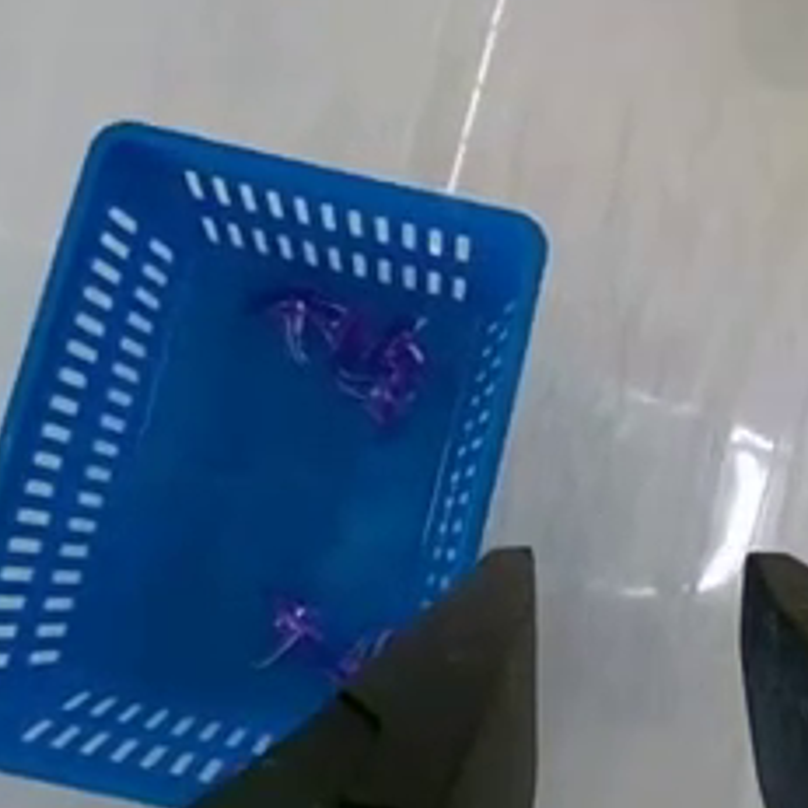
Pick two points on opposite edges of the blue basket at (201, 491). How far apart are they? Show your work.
Actual size ≈ 15.1 cm
Edge pixels: (155, 803), (313, 168)
Size in pixels = √((313 - 155)² + (803 - 168)²) = 654 px
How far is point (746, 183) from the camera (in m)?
0.341
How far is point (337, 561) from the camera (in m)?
0.313
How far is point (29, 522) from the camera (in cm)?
27.3
